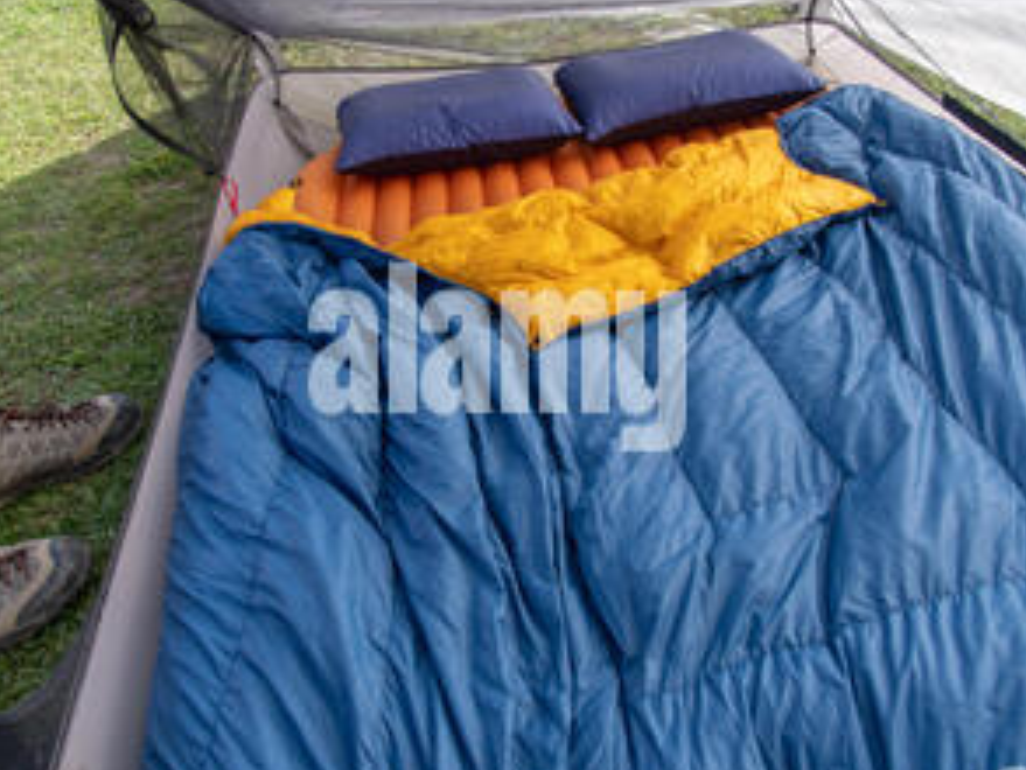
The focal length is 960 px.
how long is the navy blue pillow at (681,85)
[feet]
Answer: ~1.2 feet
